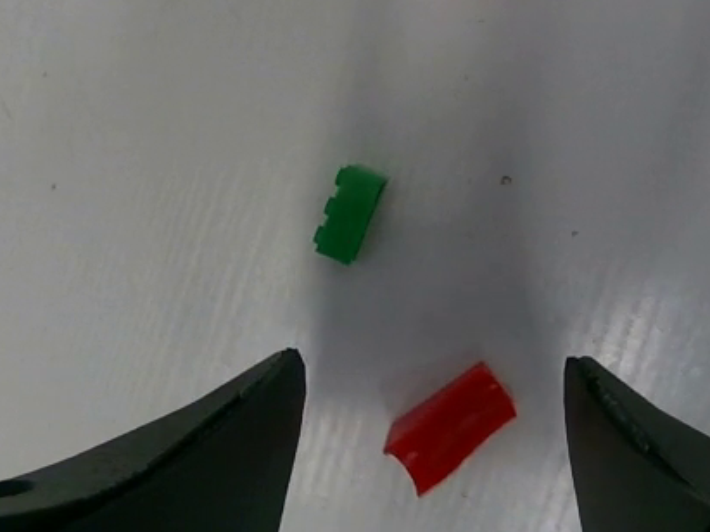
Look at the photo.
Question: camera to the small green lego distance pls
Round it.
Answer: 17 centimeters

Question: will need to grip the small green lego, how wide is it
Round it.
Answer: 1 centimeter

